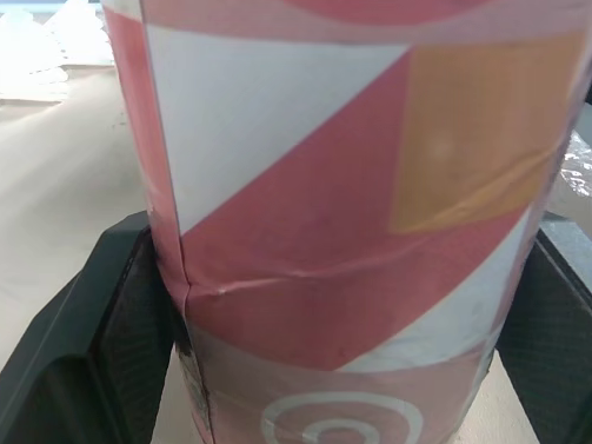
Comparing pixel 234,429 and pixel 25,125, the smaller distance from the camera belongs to pixel 234,429.
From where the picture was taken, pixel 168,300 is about 8.0 centimetres away.
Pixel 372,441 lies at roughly 7.0 centimetres from the camera.
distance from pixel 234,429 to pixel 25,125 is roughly 27.7 centimetres
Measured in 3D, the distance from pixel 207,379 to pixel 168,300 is 1.6 centimetres.
